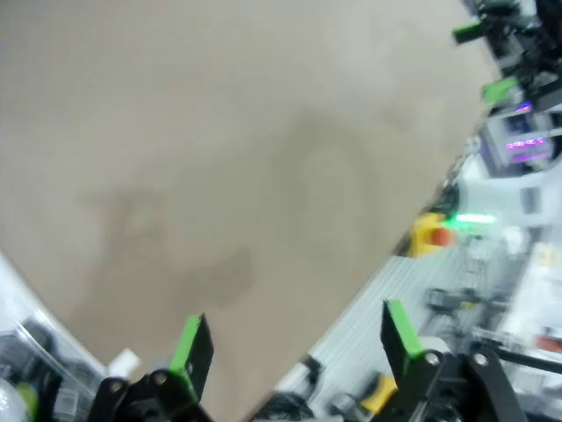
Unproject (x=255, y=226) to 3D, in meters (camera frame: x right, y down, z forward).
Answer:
(-0.028, 0.011, 0.335)

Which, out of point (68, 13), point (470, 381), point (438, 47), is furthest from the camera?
point (438, 47)

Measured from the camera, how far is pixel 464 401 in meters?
0.081

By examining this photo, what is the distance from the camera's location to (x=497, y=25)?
0.818 ft

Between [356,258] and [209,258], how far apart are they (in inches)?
7.50

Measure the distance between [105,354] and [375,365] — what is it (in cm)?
53.0

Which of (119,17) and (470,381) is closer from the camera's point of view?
(470,381)

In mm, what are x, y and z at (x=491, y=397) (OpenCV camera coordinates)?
(63, 54, 70)

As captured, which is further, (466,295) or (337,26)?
(466,295)

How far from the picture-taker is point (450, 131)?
0.495 meters

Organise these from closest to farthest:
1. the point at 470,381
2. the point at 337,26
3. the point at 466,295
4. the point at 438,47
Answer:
the point at 470,381 → the point at 337,26 → the point at 438,47 → the point at 466,295

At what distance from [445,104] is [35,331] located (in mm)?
662

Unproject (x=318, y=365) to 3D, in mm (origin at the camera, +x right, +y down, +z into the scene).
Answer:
(65, 266, 526)

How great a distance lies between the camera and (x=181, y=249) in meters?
0.300

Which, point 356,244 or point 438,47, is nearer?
point 356,244

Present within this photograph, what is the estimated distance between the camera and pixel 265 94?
1.102ft

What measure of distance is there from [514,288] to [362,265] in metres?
0.832

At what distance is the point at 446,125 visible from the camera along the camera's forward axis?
489 mm

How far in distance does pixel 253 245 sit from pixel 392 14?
0.435 metres

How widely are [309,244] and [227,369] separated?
170mm

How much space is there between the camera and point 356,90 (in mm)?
394

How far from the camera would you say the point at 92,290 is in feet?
0.852

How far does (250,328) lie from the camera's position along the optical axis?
336mm
